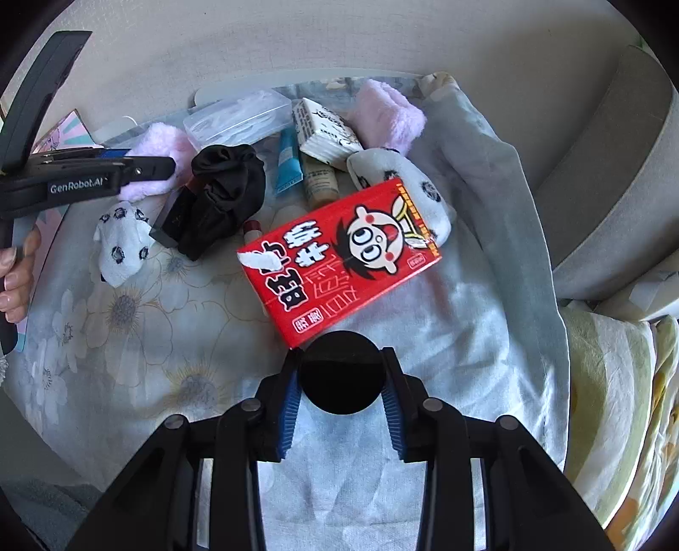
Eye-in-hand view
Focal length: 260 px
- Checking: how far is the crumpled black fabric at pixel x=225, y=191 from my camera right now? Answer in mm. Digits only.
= 129
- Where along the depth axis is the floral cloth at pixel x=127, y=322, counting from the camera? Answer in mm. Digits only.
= 129
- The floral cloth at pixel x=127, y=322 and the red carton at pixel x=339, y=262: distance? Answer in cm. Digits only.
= 15.1
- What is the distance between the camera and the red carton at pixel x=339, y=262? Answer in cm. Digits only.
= 10.9
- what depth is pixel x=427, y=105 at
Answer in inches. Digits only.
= 7.4
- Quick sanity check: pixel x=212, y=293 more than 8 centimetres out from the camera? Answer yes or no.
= Yes
